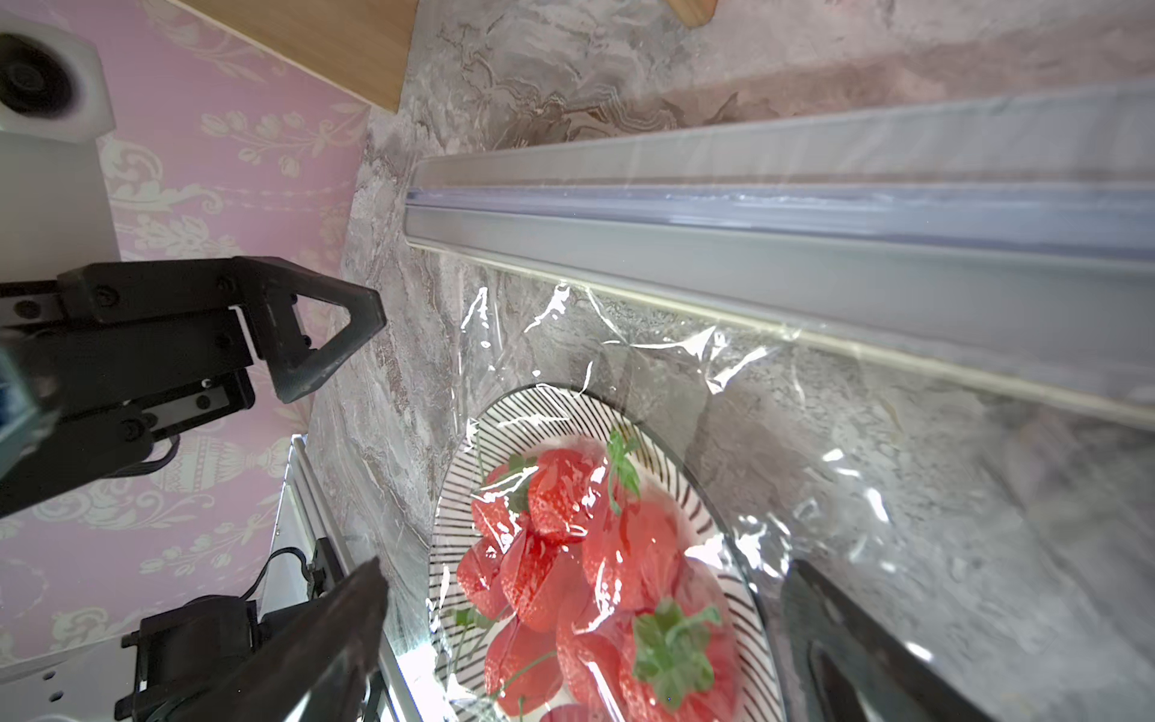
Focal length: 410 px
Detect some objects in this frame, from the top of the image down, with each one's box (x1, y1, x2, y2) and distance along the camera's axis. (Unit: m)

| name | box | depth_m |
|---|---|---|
| clear plastic wrap | [418, 262, 1155, 722] | 0.113 |
| striped plate | [430, 384, 784, 722] | 0.205 |
| red strawberry | [528, 448, 597, 543] | 0.176 |
| red strawberry | [471, 464, 528, 552] | 0.202 |
| red strawberry | [582, 487, 690, 610] | 0.146 |
| red strawberry | [499, 531, 588, 633] | 0.178 |
| red strawberry | [457, 538, 509, 620] | 0.206 |
| red strawberry | [619, 560, 739, 722] | 0.131 |
| red strawberry | [556, 594, 633, 712] | 0.156 |
| red strawberry | [485, 619, 562, 717] | 0.177 |

